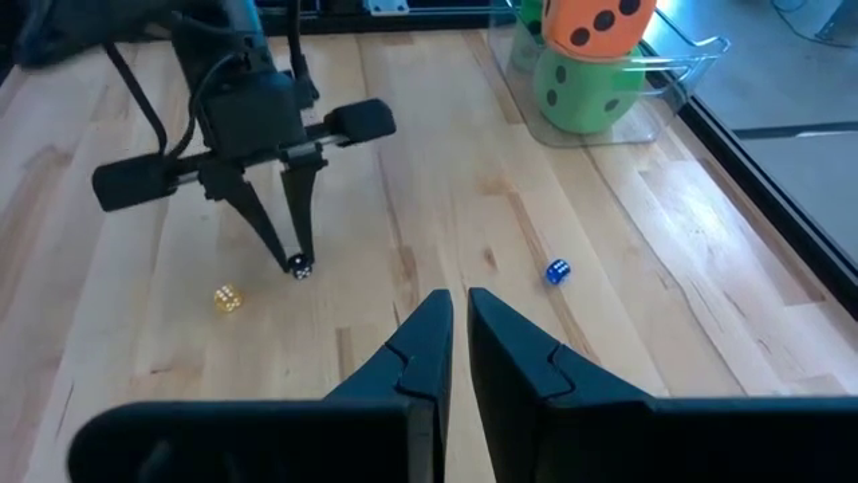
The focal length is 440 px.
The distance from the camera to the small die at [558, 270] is 34.1 centimetres.
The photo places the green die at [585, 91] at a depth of 42.2 centimetres.
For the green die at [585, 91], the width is 10.0 centimetres.
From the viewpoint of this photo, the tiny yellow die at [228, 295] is 31.7 centimetres away.
